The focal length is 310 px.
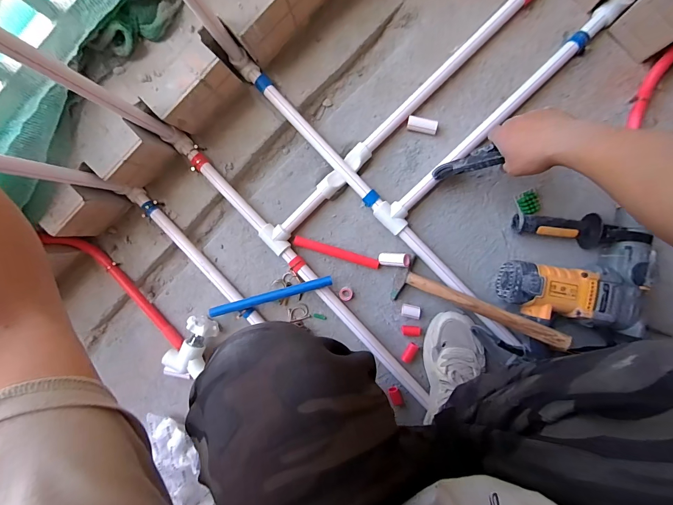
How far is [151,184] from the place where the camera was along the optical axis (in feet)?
2.236

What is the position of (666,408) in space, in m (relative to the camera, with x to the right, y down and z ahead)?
(0.219, 0.103, 0.207)

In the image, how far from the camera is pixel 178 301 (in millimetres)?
696

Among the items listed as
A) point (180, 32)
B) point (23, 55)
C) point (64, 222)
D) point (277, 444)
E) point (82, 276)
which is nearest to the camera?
point (277, 444)

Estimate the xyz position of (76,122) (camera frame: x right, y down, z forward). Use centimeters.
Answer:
(-45.2, -22.7, 54.5)

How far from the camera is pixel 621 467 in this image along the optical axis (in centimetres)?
21.6

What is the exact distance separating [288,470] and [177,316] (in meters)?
0.604

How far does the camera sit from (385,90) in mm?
623

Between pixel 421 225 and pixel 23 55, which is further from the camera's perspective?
pixel 421 225

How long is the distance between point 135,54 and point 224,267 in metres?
0.411

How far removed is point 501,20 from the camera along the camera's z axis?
575 mm

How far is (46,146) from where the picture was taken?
1.707 feet

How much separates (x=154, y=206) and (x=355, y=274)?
0.452 metres

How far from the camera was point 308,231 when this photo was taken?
657 millimetres

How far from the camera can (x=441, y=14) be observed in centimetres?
60.6

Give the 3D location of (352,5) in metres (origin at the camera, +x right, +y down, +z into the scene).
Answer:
(0.033, -0.500, 0.632)

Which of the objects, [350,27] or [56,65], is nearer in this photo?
[56,65]

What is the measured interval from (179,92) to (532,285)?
0.691 meters

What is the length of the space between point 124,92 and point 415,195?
0.547 meters

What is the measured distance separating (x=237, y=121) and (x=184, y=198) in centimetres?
20.5

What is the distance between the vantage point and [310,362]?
0.211 m

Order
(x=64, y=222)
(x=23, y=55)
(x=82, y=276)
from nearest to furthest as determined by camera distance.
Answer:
(x=23, y=55) → (x=64, y=222) → (x=82, y=276)
